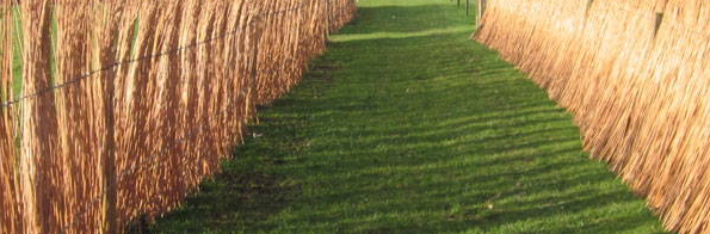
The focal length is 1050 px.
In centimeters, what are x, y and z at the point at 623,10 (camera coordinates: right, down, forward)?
(180, -72, 708)

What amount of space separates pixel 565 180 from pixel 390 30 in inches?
519

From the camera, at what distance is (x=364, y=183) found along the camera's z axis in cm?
582

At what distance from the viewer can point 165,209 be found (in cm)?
501

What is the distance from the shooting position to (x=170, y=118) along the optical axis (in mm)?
5013

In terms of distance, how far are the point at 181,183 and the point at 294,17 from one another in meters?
4.88

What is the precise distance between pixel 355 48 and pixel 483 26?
2.28 metres

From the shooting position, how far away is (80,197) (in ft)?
12.2

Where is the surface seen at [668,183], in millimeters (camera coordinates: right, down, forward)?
(1508, 319, 5063)

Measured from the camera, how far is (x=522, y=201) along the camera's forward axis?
5.45 meters

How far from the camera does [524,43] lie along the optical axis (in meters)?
11.9

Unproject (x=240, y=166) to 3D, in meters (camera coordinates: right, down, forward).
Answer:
(-0.69, 0.30, 6.29)

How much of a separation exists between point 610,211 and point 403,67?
23.5 feet

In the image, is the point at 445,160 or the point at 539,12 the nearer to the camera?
the point at 445,160

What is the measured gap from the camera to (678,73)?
535cm

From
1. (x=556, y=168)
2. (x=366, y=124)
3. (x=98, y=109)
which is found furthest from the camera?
(x=366, y=124)

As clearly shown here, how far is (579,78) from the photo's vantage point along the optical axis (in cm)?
813

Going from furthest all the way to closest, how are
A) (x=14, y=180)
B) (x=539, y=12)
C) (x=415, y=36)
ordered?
1. (x=415, y=36)
2. (x=539, y=12)
3. (x=14, y=180)

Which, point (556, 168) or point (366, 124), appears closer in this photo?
point (556, 168)

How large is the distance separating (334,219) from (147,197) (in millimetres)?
903

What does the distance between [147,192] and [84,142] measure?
0.96 m

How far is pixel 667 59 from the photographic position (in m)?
5.61

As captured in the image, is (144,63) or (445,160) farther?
(445,160)
